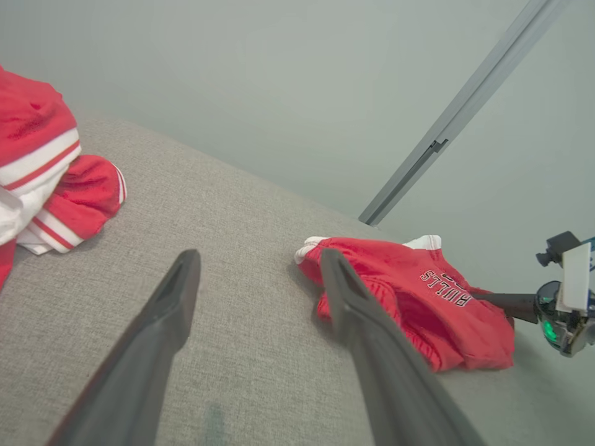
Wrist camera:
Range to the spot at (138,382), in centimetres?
That's 5.8 cm.
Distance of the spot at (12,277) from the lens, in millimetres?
About 150 mm from the camera.
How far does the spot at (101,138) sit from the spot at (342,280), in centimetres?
That's roughly 32.2 cm.
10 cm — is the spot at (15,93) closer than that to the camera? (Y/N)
N
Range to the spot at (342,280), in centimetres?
It's 8.9 cm away.
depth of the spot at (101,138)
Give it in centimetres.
Close to 30.0 cm.
